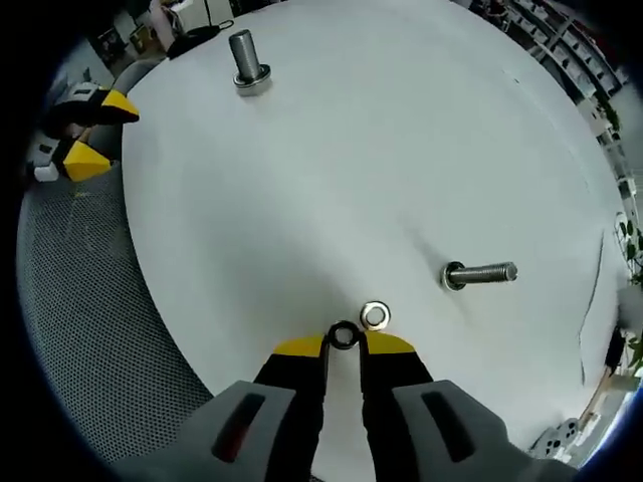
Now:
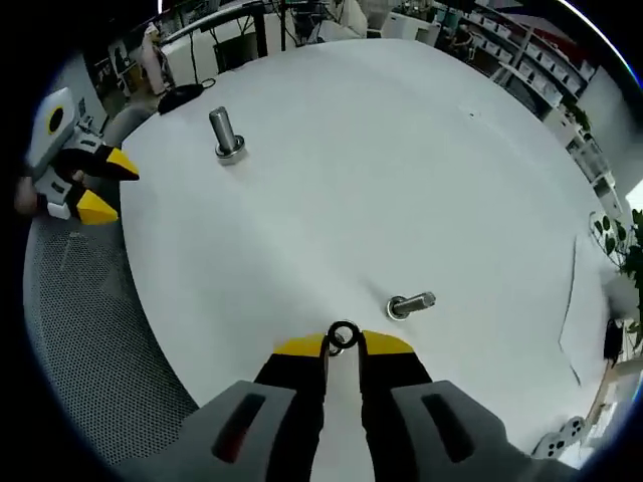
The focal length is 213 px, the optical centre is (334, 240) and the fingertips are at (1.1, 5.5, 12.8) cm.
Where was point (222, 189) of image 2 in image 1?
[240, 125]
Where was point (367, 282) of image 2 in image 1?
[421, 242]
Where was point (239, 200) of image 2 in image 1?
[260, 137]
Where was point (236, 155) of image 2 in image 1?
[259, 84]
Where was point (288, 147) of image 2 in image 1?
[323, 79]
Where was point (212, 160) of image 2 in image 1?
[230, 91]
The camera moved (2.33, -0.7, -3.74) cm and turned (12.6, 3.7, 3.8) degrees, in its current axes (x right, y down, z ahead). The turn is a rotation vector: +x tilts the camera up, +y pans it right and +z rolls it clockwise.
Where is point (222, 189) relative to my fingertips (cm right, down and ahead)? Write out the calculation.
In image 1: (240, 125)
Lens distortion: too large to triangulate
Depth by eye ~ 20.3 cm
Right of the camera ~ -12.1 cm
Down from the camera ~ -5.5 cm
From the fingertips = (right, down, depth) - fingertips = (-12.1, -5.5, 20.3) - (1.1, 5.5, 12.8) = (-13.2, -11.0, 7.5) cm
Is that point where the fingertips would close? no
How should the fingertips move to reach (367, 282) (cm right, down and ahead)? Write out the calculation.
In image 1: (421, 242)
Lens distortion: too large to triangulate
Depth by eye ~ 17.3 cm
Right of the camera = (x - centre x) * depth / focal length = (367 - 334) * 17.3 / 213 = 2.7 cm
Down from the camera = (y - centre y) * depth / focal length = (282 - 240) * 17.3 / 213 = 3.4 cm
From the fingertips = (right, down, depth) - fingertips = (2.7, 3.4, 17.3) - (1.1, 5.5, 12.8) = (1.6, -2.1, 4.5) cm
Is that point where the fingertips would close? no
